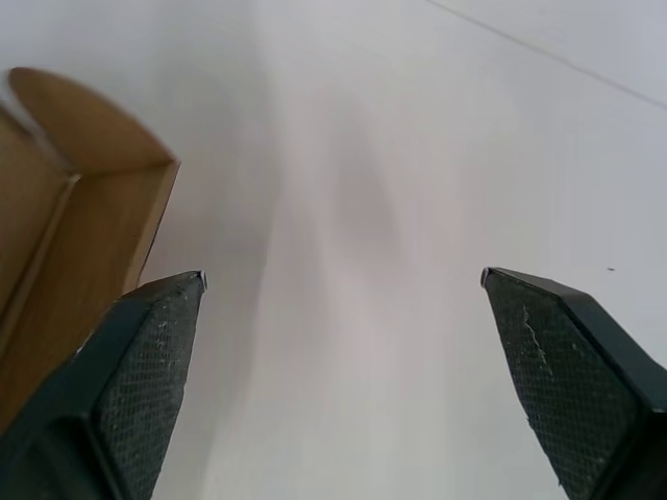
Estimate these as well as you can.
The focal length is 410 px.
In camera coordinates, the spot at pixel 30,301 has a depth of 14.1 centimetres.
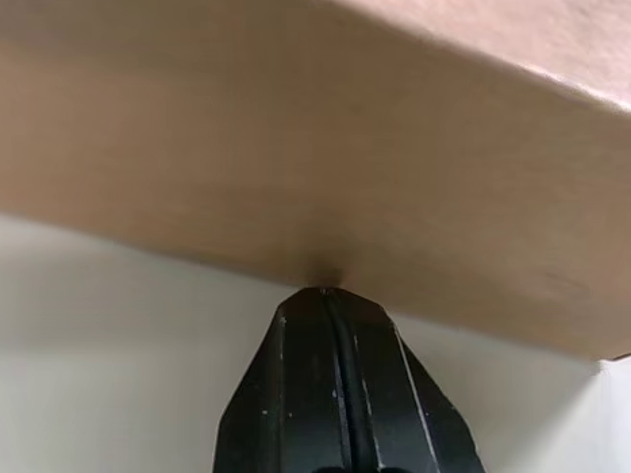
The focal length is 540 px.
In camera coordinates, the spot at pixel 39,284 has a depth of 8.5 centimetres.
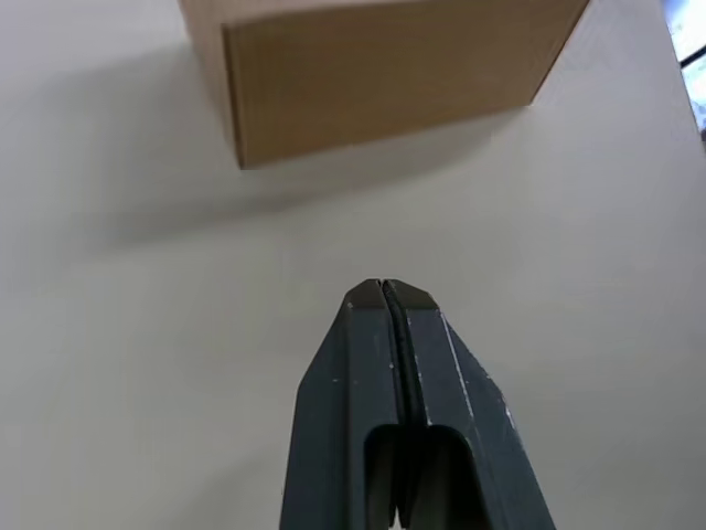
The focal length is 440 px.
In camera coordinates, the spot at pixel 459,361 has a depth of 6.5 centimetres.
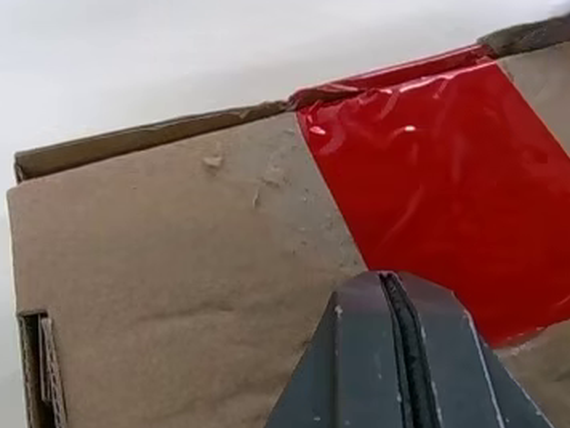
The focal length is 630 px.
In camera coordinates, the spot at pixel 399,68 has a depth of 13.9 centimetres.
